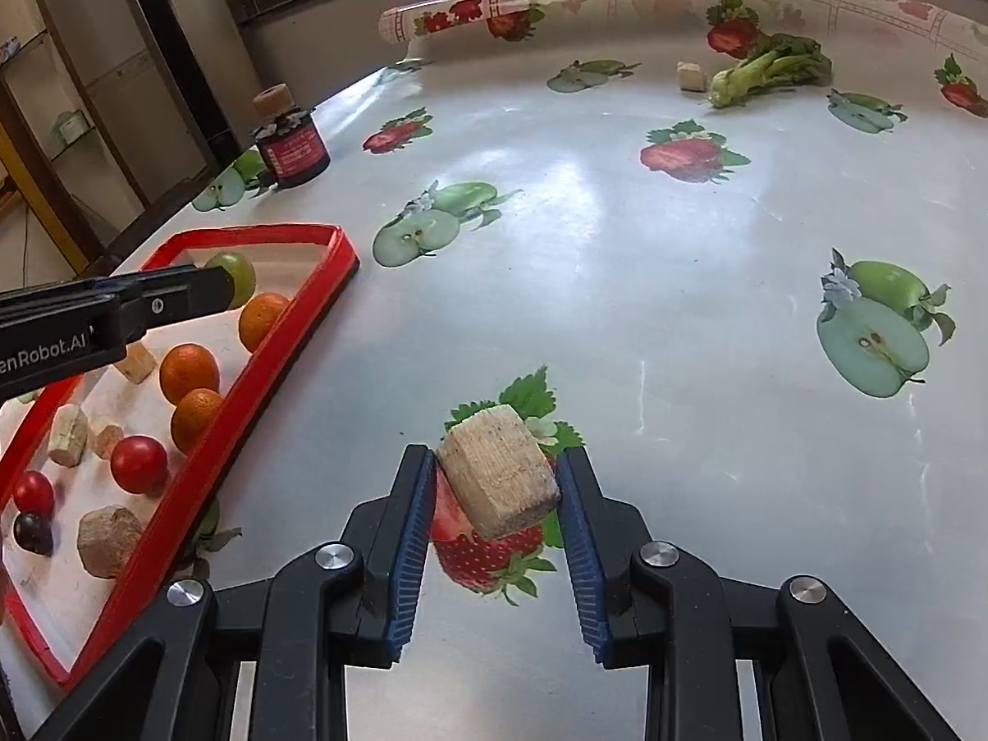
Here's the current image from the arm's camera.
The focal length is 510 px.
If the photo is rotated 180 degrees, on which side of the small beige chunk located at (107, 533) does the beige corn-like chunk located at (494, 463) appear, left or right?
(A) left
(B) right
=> A
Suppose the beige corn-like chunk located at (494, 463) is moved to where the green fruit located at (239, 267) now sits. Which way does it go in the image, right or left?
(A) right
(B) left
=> B
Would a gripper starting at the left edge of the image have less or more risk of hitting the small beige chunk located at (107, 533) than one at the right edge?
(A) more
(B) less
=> A
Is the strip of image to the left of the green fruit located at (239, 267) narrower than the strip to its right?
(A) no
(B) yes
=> B
